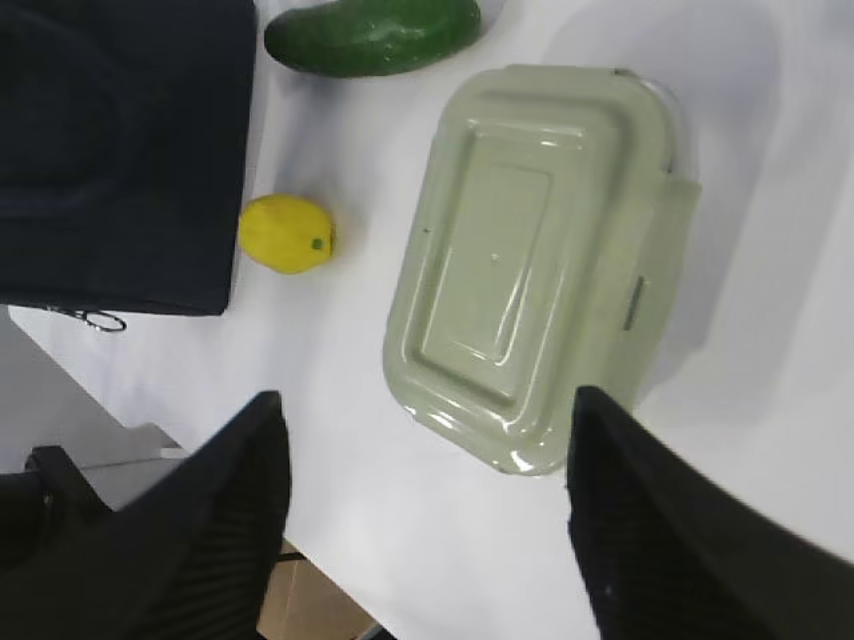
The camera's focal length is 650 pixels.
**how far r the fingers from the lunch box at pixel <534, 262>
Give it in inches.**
5.1

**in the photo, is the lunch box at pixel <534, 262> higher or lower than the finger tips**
higher

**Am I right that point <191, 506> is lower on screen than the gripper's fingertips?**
yes

